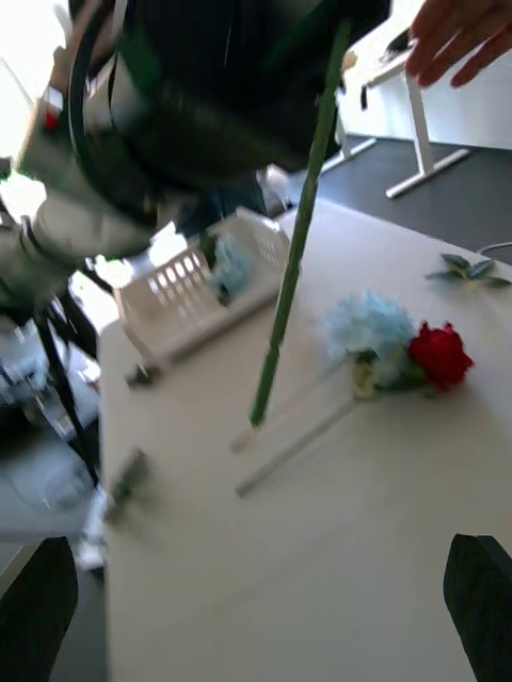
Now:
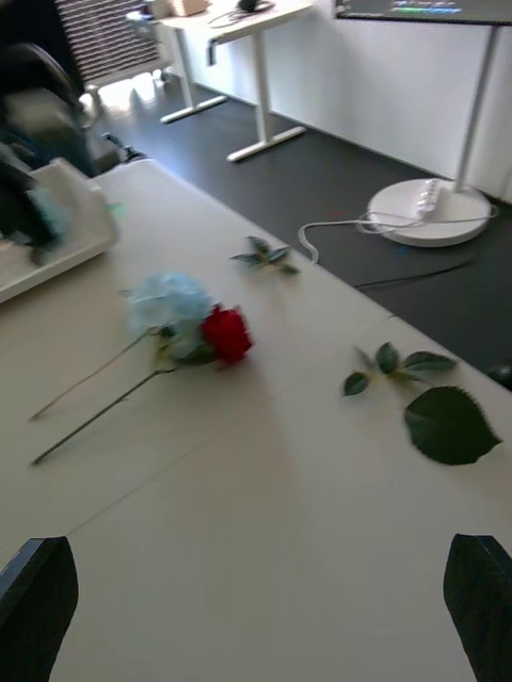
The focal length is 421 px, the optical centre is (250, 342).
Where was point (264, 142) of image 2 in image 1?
[423, 172]
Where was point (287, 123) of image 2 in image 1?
[448, 148]
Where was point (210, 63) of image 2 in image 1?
[363, 108]
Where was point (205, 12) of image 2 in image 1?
[355, 64]
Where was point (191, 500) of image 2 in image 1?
[418, 546]
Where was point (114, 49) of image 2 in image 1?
hidden
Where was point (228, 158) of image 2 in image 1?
[388, 194]
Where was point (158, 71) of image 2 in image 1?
hidden
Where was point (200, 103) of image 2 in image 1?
[351, 150]
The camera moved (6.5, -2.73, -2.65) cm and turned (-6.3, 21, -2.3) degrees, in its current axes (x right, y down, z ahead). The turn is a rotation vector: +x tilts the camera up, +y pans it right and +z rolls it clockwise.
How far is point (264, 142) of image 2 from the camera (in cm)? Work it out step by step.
In image 1: (423, 172)
Lens distortion: small
Without the rotation = (423, 172) rotated by (6.3, -21, 2.3) degrees = (271, 136)
Shift in x = 271 - 264 = 7 px, too small to triangulate
Depth by eye ~ 282.0 cm
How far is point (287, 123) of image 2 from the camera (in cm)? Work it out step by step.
In image 1: (448, 148)
Lens distortion: small
Without the rotation = (448, 148) rotated by (6.3, -21, 2.3) degrees = (294, 116)
Shift in x = 294 - 287 = 7 px, too small to triangulate
Depth by eye ~ 305.3 cm
